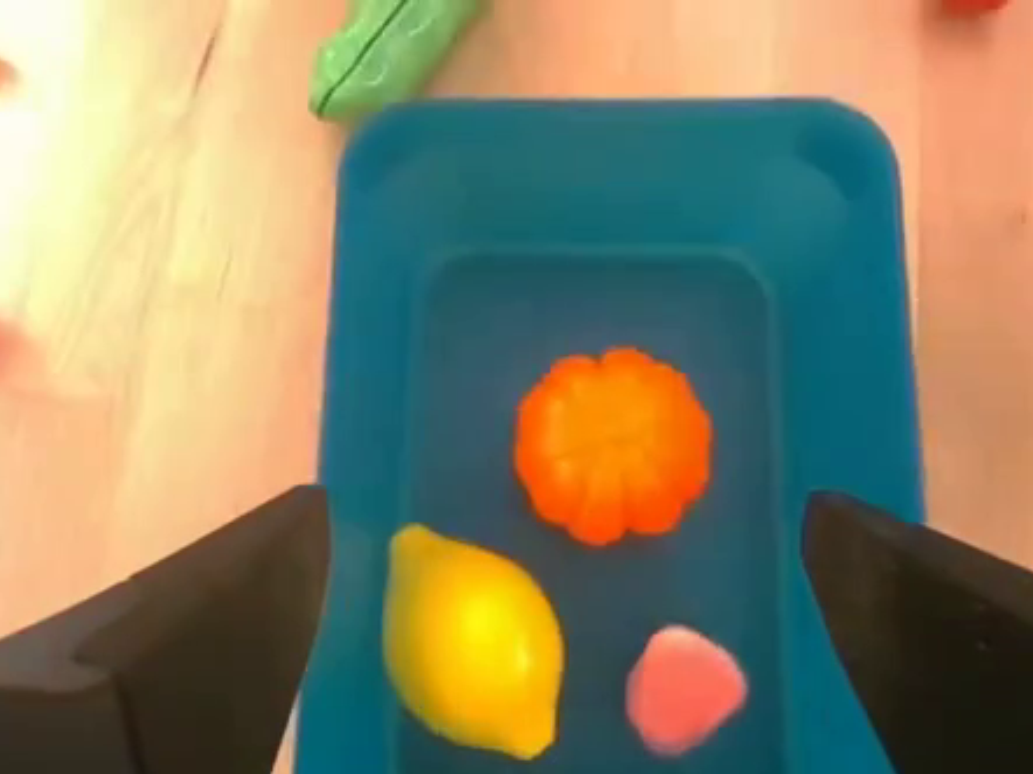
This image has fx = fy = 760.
Query: I'm curious how wide the lemon at pixel (474, 642) is.
Result: I'd put it at 1.7 inches.
Query: I'm curious how wide the orange fruit at pixel (612, 444) is.
Result: Best guess: 2.0 inches.
